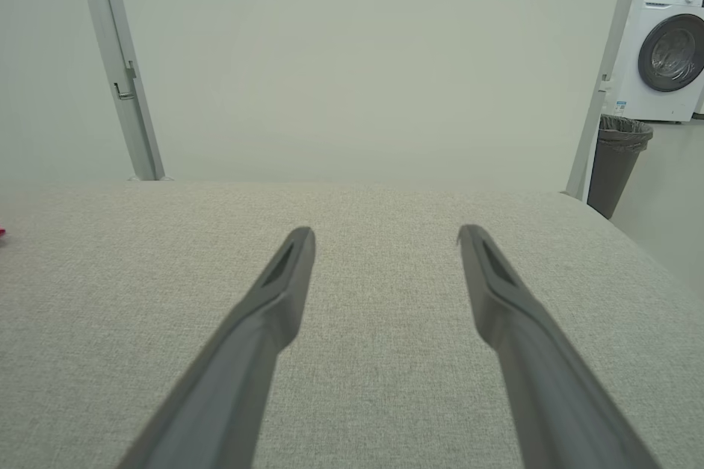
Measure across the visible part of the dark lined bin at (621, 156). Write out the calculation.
Actual size ~ 32.9 cm
Edge pixels: (613, 213), (627, 118)
Size in the image = sqrt((627 - 613)**2 + (213 - 118)**2) = 96 px
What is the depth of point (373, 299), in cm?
29.7
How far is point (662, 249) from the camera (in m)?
1.217
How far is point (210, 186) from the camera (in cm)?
49.4
